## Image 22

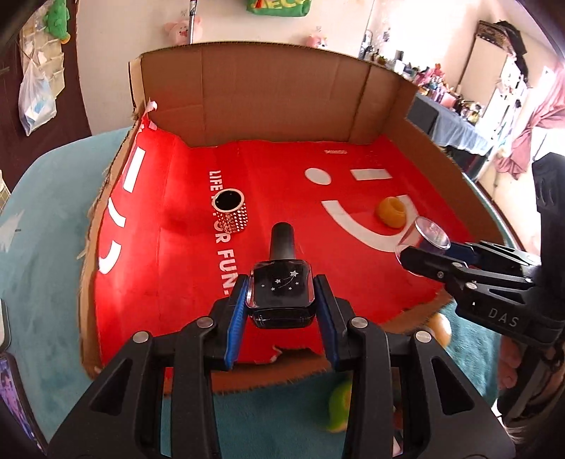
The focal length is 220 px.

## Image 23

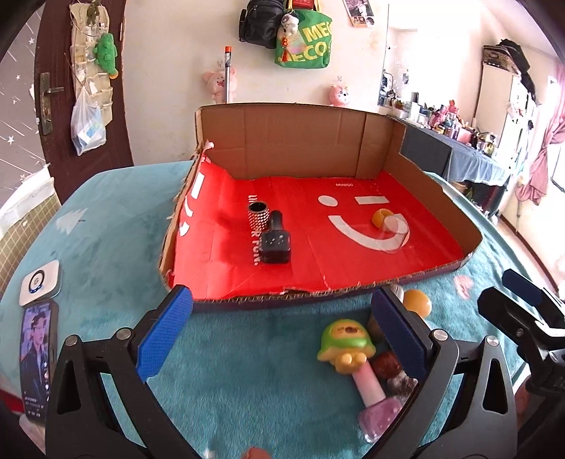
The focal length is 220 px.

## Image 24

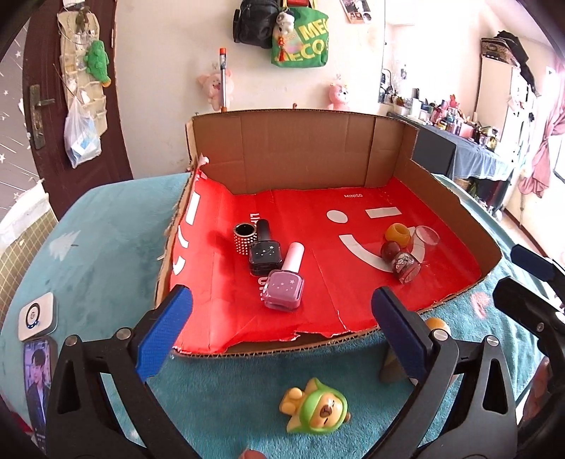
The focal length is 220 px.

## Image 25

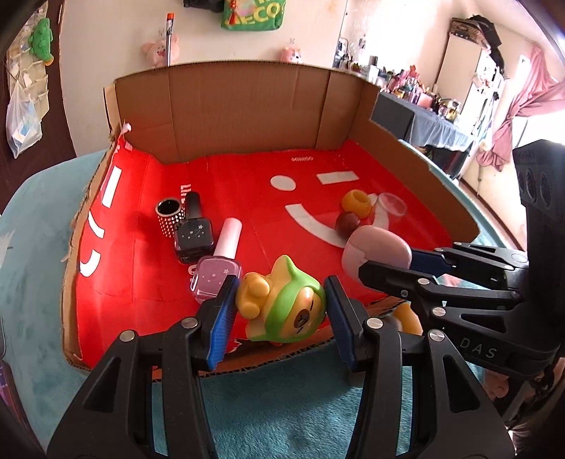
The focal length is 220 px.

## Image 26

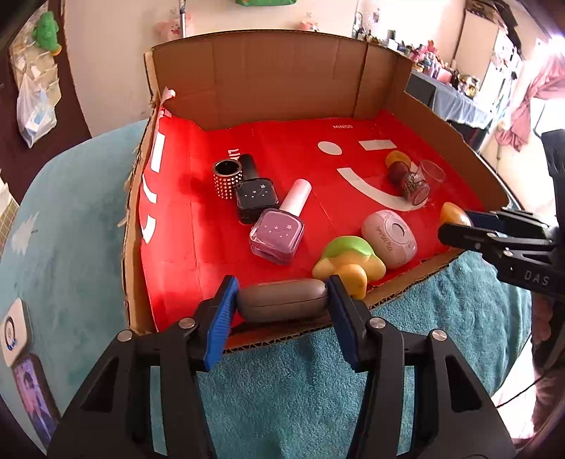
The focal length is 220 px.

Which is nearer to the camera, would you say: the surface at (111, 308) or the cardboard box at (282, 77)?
That would be the surface at (111, 308).

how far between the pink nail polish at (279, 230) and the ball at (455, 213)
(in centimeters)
Estimated: 14.7 cm.

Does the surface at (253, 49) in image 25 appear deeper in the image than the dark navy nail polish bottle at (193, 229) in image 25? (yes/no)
yes

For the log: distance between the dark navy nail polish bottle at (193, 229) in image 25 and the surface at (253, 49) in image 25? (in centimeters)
Roughly 127.6 cm in a straight line.

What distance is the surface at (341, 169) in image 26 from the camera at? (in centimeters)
23.4 cm or so.

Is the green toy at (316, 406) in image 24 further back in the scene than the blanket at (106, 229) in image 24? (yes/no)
no

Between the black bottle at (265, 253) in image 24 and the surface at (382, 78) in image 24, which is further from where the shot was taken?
It's the surface at (382, 78) in image 24.

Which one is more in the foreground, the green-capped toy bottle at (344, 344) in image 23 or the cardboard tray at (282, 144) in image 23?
The green-capped toy bottle is closest.

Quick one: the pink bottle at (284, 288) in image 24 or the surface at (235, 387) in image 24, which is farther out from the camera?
Looks like the pink bottle at (284, 288) in image 24.

